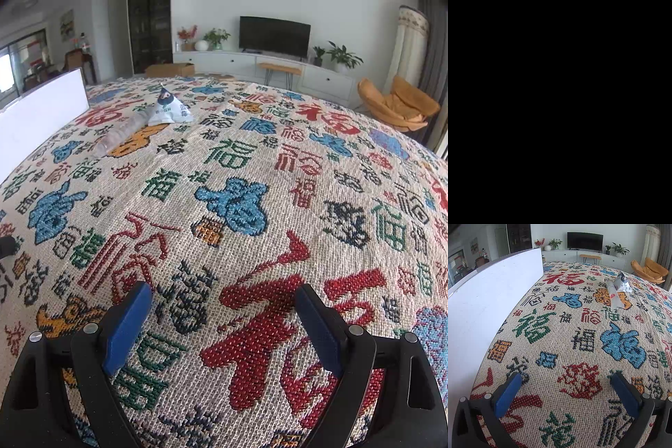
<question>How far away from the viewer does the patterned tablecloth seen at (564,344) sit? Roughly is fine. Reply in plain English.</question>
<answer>Looks like 134 mm.</answer>
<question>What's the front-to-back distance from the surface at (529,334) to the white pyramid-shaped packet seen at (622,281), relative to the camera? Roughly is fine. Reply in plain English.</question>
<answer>Estimated 59 mm.</answer>
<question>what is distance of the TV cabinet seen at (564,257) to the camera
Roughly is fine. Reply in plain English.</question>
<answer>2105 mm.</answer>
